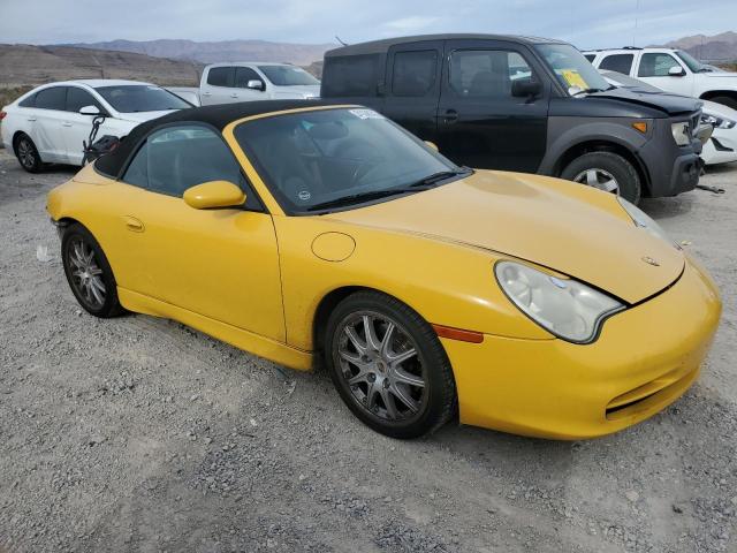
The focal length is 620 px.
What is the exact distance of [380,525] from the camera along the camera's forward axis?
2.24 metres

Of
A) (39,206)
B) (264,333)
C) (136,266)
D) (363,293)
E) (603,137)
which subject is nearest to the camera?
(363,293)

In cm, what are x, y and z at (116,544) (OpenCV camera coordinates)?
(-90, 95, 221)

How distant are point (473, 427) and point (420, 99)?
4694 mm

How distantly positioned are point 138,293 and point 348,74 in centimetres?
449

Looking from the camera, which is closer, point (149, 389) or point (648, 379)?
point (648, 379)

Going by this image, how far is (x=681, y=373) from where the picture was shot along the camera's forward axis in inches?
94.0

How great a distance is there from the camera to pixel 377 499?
2.37 meters

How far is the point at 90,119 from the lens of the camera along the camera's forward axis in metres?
9.09

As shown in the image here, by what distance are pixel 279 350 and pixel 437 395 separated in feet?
2.96

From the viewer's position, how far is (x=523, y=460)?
256 cm

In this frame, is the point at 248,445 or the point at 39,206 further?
the point at 39,206

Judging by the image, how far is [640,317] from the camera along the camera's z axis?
230 cm

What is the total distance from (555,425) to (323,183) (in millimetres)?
1594

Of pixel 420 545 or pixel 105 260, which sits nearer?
pixel 420 545

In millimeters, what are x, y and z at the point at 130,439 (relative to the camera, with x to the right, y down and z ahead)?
(-1088, 745, 2838)

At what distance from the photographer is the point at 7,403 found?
3172mm

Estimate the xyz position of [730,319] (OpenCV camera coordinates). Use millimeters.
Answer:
(2167, 258, 3711)

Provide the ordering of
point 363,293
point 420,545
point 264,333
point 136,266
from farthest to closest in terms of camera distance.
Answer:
1. point 136,266
2. point 264,333
3. point 363,293
4. point 420,545

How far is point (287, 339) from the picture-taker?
291 centimetres

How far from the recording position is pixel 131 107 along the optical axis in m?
9.08

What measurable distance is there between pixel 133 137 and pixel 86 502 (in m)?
2.27

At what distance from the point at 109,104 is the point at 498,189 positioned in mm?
7516
